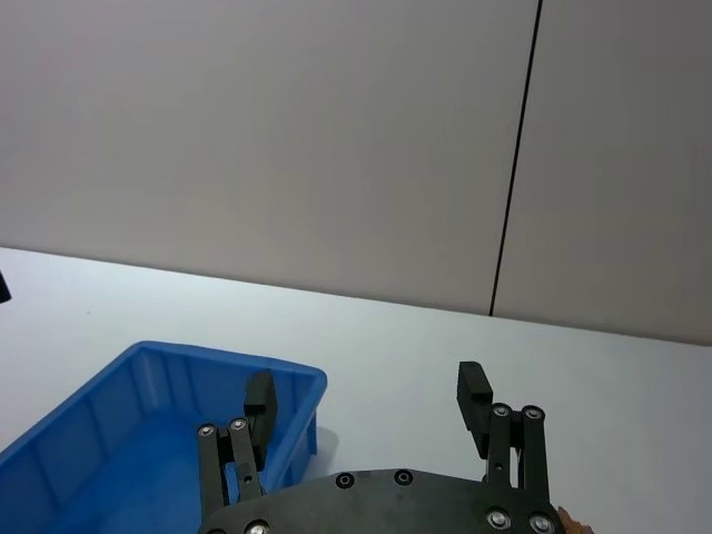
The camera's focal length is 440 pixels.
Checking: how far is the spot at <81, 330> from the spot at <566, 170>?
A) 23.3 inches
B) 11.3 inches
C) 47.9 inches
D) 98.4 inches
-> A
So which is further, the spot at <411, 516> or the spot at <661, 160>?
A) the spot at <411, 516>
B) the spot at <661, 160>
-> B
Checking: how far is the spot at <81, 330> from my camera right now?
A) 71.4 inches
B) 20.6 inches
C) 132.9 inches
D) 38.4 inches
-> B
